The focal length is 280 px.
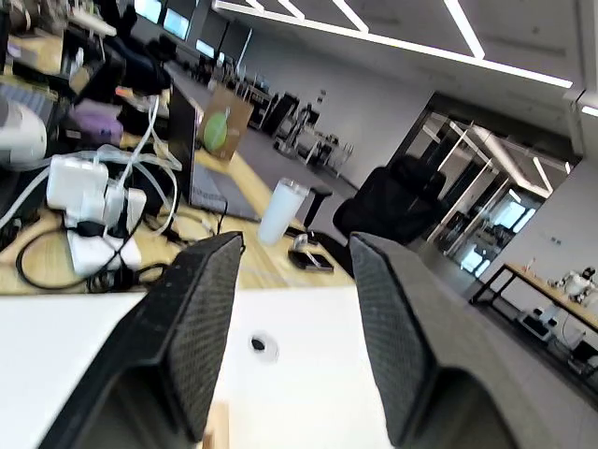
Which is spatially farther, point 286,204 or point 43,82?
point 43,82

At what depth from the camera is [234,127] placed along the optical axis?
1.23 metres

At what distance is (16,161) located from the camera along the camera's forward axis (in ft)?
1.54

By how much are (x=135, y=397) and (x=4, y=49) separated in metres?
1.26

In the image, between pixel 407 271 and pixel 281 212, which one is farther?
pixel 281 212

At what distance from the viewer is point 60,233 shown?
46.2 centimetres

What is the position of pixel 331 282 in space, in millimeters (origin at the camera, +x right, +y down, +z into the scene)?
(96, 145, 803)

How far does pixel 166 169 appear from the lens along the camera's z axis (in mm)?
562

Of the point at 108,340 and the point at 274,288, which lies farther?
the point at 274,288

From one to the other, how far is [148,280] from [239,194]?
22.99 inches

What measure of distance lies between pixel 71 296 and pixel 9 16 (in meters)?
0.97

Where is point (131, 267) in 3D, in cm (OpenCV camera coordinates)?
(-26.1, 5.6, 44.7)

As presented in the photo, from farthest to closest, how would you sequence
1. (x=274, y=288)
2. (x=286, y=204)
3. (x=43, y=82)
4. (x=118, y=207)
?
(x=43, y=82), (x=286, y=204), (x=274, y=288), (x=118, y=207)

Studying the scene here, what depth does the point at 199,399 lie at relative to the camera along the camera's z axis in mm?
65

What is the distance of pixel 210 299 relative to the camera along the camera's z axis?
70 mm

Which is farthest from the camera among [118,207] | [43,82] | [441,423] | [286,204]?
[43,82]

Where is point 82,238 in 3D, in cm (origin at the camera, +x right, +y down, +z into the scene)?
(-33.8, 1.2, 44.7)

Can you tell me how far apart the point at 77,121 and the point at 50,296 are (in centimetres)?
58.6

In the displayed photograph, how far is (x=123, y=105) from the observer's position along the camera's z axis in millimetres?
928

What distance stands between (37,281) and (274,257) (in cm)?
47.9

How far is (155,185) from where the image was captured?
55.3 cm

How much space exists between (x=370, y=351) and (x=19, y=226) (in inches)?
21.78

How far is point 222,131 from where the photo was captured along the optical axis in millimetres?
1216
